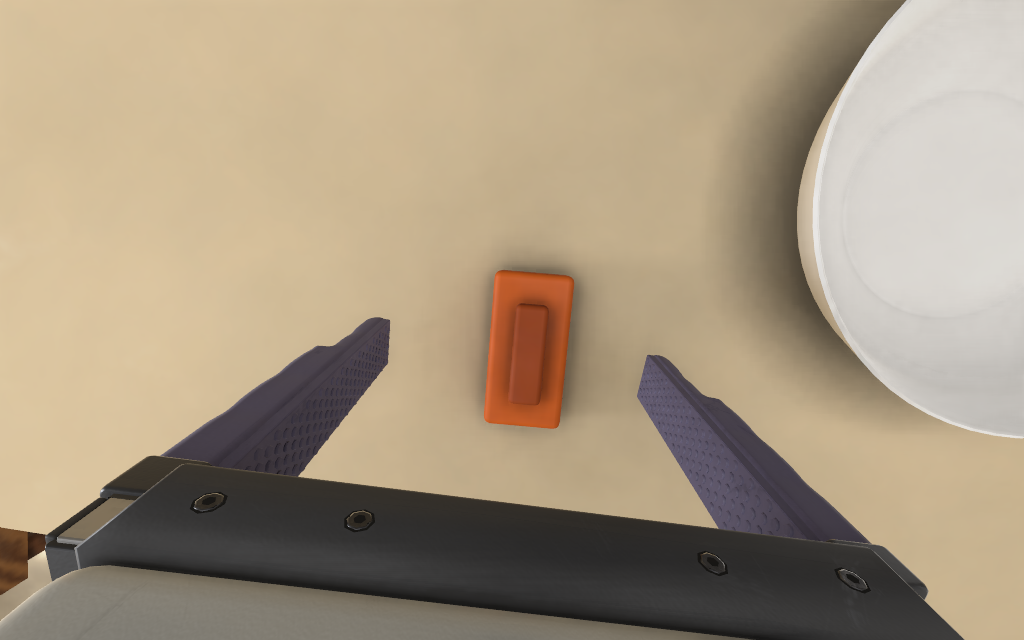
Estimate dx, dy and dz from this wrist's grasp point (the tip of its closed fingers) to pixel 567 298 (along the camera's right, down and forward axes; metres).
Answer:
(0.028, -0.032, 0.019)

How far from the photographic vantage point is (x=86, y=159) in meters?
0.244

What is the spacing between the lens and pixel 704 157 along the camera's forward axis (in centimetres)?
23.6

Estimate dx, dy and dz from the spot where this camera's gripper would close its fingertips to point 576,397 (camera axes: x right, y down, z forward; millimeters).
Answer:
(38, 29, 49)

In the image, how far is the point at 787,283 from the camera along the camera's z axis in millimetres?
244

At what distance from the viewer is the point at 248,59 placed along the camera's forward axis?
0.768ft

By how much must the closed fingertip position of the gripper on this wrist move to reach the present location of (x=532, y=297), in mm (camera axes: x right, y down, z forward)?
(9, -32, 19)

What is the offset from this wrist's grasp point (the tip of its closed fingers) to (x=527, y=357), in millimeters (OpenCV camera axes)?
(6, 1, 14)

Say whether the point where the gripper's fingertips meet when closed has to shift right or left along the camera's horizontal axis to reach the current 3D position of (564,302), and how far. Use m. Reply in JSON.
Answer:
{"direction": "right", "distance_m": 0.027}

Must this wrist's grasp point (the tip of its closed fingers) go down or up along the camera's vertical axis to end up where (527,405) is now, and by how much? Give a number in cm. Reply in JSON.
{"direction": "down", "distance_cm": 3.0}

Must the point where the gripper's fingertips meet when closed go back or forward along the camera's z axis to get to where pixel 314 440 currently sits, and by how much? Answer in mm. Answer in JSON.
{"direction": "back", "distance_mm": 78}

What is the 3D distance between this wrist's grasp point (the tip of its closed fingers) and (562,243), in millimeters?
80

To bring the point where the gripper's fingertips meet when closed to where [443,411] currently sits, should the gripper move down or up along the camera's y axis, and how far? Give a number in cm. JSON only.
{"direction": "down", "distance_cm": 3.9}

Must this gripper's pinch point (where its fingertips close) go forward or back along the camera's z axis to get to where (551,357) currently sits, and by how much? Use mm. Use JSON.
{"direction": "forward", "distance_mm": 24}

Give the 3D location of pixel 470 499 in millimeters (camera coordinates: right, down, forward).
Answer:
(-8, 33, 74)

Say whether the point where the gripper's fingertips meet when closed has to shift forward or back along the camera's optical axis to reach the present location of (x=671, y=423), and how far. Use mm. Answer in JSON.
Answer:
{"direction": "back", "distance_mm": 39}

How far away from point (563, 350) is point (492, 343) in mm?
40

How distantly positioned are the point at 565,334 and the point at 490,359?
45 mm

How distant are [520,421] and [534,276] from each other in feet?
0.276

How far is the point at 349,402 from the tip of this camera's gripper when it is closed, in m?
0.083
